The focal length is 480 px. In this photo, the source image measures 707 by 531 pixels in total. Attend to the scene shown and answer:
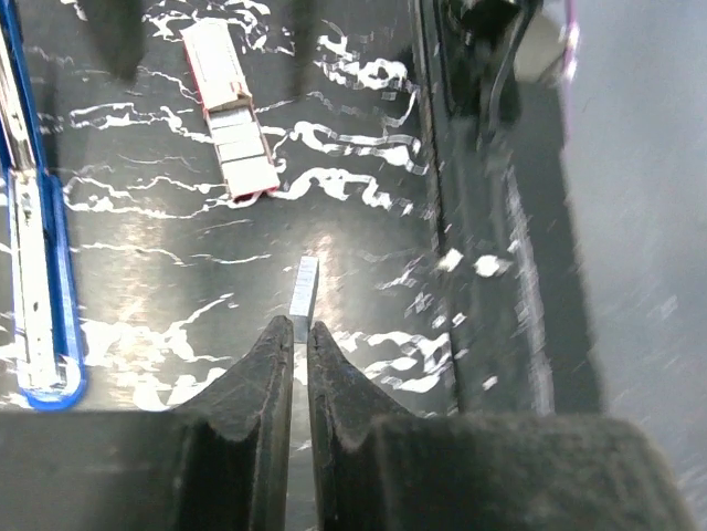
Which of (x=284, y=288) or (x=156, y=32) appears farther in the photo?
(x=156, y=32)

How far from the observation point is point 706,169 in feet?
1.612

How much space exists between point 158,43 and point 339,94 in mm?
146

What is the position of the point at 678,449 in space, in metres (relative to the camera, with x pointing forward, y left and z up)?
(0.396, -0.254, -0.144)

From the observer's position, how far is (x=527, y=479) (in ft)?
0.106

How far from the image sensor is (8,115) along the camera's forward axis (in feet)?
0.874

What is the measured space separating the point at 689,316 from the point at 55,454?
1.674ft

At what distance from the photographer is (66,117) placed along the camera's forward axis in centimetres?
31.8

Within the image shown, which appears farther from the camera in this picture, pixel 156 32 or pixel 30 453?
pixel 156 32

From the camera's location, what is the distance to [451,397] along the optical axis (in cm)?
35.0

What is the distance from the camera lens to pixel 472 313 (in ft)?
1.230

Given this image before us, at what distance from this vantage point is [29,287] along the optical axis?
0.260 metres

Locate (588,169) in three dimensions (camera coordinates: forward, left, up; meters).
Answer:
(0.447, -0.208, 0.085)

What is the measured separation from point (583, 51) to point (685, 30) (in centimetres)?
14.3

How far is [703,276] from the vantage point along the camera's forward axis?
0.453m

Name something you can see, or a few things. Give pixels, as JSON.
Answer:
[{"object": "strip", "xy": [303, 290]}]

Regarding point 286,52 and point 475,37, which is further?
point 475,37
